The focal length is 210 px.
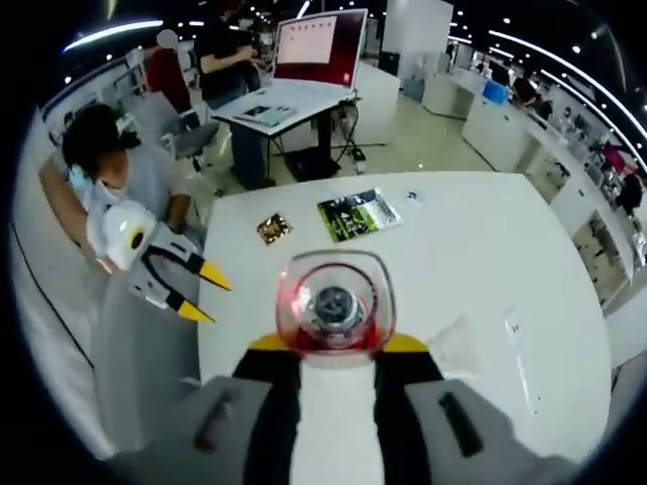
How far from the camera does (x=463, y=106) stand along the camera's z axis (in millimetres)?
2750

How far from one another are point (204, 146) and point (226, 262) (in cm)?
136.1

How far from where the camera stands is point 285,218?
0.447m

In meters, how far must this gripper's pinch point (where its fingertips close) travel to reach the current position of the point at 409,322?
0.239

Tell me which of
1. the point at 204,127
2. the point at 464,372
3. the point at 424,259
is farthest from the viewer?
the point at 204,127

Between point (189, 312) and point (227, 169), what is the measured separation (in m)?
1.977

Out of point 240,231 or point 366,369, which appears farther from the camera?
point 240,231

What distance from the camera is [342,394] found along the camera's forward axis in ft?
0.821

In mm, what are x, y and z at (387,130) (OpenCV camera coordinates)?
(519, -1101, 1965)

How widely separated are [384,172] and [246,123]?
161.1cm

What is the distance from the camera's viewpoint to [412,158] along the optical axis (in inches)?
79.50

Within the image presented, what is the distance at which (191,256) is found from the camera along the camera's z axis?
0.728 ft

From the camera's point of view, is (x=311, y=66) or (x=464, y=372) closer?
(x=464, y=372)

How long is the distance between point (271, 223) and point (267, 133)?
0.187 metres

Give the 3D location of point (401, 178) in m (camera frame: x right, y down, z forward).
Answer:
(0.174, -0.159, 0.543)

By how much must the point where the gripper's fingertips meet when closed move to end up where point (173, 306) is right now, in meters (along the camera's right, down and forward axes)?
(-0.210, 0.030, 0.061)

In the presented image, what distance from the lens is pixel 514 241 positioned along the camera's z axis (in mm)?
427

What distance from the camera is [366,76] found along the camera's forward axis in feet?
4.737

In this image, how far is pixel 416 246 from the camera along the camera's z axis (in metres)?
0.413

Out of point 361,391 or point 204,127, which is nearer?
point 361,391

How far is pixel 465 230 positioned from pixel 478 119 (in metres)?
2.716

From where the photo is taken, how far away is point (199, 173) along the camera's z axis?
1.555 meters

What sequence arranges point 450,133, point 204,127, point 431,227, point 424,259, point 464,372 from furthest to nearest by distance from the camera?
point 450,133, point 204,127, point 431,227, point 424,259, point 464,372

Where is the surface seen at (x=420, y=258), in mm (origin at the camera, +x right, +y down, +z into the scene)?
(162, 42, 395)

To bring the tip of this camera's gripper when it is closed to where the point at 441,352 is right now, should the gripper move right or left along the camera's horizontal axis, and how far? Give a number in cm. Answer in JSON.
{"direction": "right", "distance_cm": 8.6}

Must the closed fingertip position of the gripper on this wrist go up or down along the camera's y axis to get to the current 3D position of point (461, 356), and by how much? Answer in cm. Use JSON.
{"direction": "down", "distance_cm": 4.5}

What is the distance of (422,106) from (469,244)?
3.952 metres
